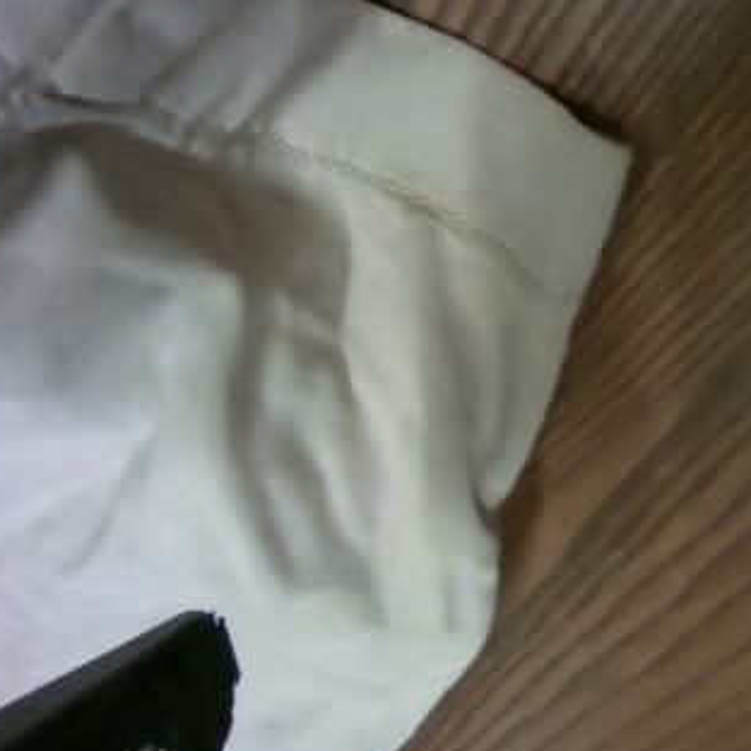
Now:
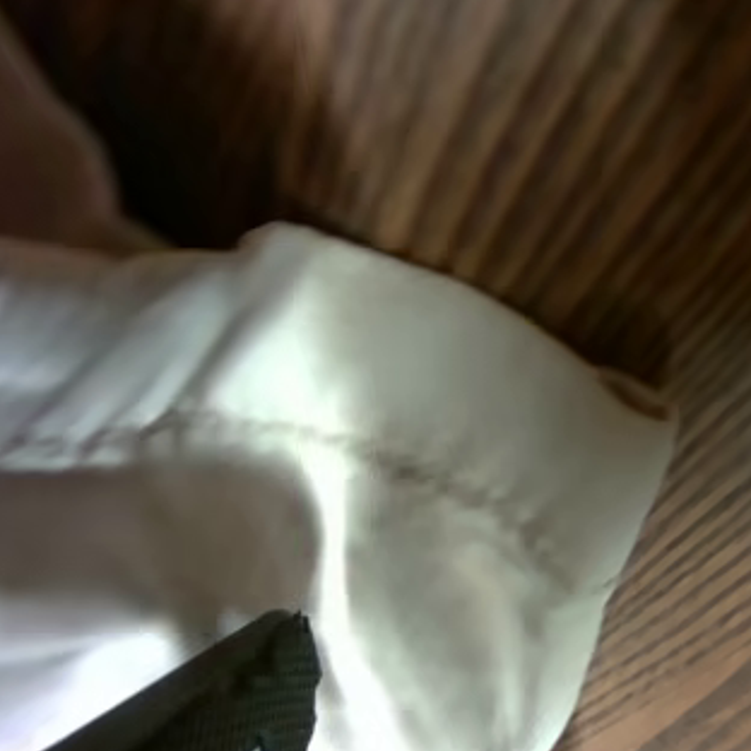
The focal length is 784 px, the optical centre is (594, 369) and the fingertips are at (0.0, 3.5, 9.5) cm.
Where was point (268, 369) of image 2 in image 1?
[321, 111]
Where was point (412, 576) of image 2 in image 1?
[418, 296]
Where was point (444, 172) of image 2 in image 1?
out of view
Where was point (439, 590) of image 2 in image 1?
[438, 308]
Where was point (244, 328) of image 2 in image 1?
[306, 68]
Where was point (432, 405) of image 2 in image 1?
[444, 153]
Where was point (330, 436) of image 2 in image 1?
[364, 174]
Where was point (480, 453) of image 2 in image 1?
[478, 197]
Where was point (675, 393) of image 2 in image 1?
[633, 140]
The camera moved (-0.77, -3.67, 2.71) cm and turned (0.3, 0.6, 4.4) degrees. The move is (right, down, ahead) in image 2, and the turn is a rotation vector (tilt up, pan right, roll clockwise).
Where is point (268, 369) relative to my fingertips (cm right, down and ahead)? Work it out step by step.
In image 1: (321, 111)
Lens distortion: small
With the camera's turn undone = (321, 111) rotated by (-0.3, -0.6, -4.4) degrees = (293, 137)
Disparity in y = 137 − 369 = -232 px
Pixels from centre = 137 − 369 = -232 px
Depth = (focal length × move down − pixels from centre × move ahead) / disparity = (784 × (-3.67) − (-232) × 2.71) / (-232) = (-2877.28 − (-628.72)) / (-232) = -2248.56 / (-232) = 9.7 cm
Right of the camera = (x − centre x) × depth / focal length = (268 − 594) × 9.7 / 784 = -4.0 cm
Down from the camera = (y − centre y) × depth / focal length = (369 − 369) × 9.7 / 784 = 0.0 cm
From the fingertips = (right, down, depth) − fingertips = (-4.0, 0.0, 9.7) − (0.0, 3.5, 9.5) = (-4.0, -3.5, 0.2) cm
If I closed now, would that point be between the fingertips? no
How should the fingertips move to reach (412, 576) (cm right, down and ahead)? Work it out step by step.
In image 1: (418, 296)
Lens distortion: small
With the camera's turn undone = (418, 296) rotated by (-0.3, -0.6, -4.4) degrees = (405, 314)
Disparity in y = 314 − 576 = -262 px
Pixels from centre = 314 − 369 = -55 px
Depth = (focal length × move down − pixels from centre × move ahead) / disparity = (784 × (-3.67) − (-55) × 2.71) / (-262) = (-2877.28 − (-149.05)) / (-262) = -2728.23 / (-262) = 10.4 cm
Right of the camera = (x − centre x) × depth / focal length = (412 − 594) × 10.4 / 784 = -2.4 cm
Down from the camera = (y − centre y) × depth / focal length = (576 − 369) × 10.4 / 784 = 2.7 cm
From the fingertips = (right, down, depth) − fingertips = (-2.4, 2.7, 10.4) − (0.0, 3.5, 9.5) = (-2.4, -0.8, 0.9) cm
If I closed now, would that point be between the fingertips? maybe
